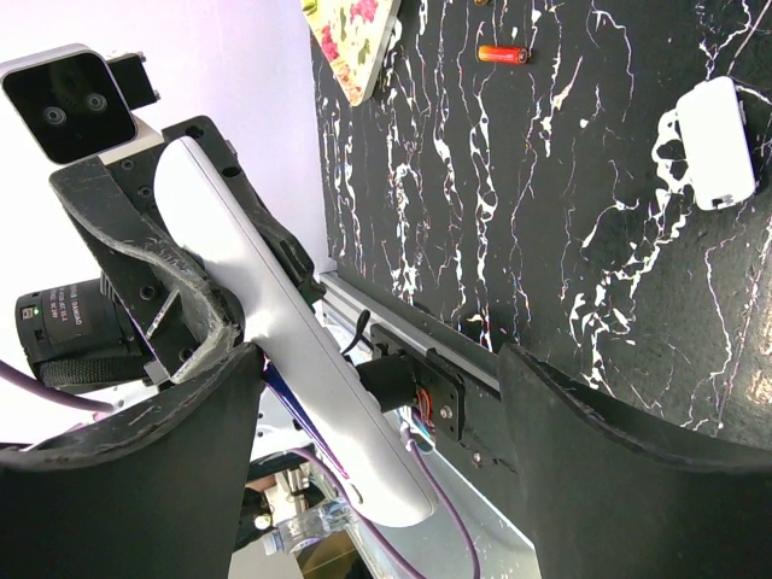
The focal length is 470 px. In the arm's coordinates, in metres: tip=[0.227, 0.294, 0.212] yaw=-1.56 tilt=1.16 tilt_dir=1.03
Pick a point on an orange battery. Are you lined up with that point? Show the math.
Orange battery: at (504, 54)
Going straight down, the gripper lands at: (385, 356)
Error right in the image ~ -0.174 m (measured in the arm's xy plane; from this camera angle, the point appears right of the landing spot)
Error up in the image ~ 0.109 m
Image right, in the arm's axes = (cos(yaw), sin(yaw)) = (cos(-1.56), sin(-1.56)) = (0.011, -1.000)
Image up, in the arm's axes = (-sin(yaw), cos(yaw)) = (1.000, 0.011)
Move = error right * image right + error up * image up = -0.174 * (0.011, -1.000) + 0.109 * (1.000, 0.011) = (0.107, 0.175) m
Target = tip + move = (0.227, 0.294) + (0.107, 0.175) = (0.334, 0.469) m
Length of the move = sqrt(0.107**2 + 0.175**2) = 0.205 m
Lined up (within 0.02 m)? 0.205 >= 0.02, so no
